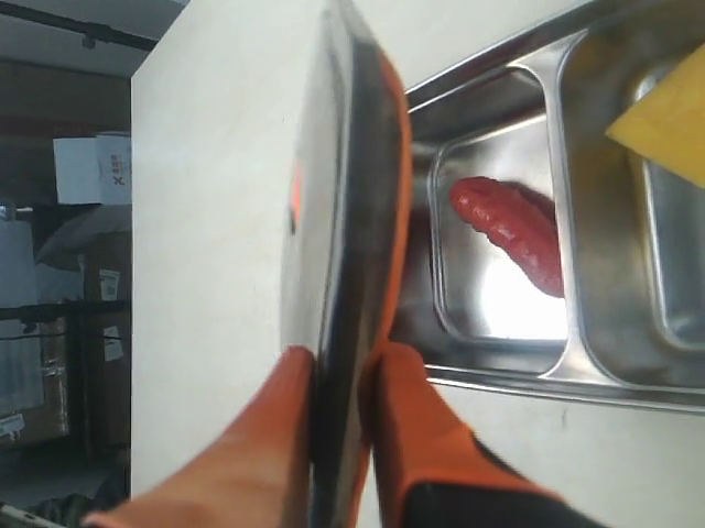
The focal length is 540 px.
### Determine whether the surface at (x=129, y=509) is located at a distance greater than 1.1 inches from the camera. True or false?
true

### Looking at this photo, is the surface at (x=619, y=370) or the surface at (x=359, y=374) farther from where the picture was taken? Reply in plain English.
Of the surface at (x=619, y=370) and the surface at (x=359, y=374), the one sitting further away is the surface at (x=619, y=370).

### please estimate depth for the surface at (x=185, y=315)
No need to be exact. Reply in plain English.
The camera is separated from the surface at (x=185, y=315) by 28 inches.

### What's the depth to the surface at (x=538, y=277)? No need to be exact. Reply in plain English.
From the lens, the surface at (x=538, y=277) is about 11 inches away.

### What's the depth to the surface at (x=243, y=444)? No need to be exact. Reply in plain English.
Relative to the camera, the surface at (x=243, y=444) sits at a depth of 3 inches.

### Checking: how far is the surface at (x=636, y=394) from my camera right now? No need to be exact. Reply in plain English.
The estimated depth of the surface at (x=636, y=394) from the camera is 8 inches.

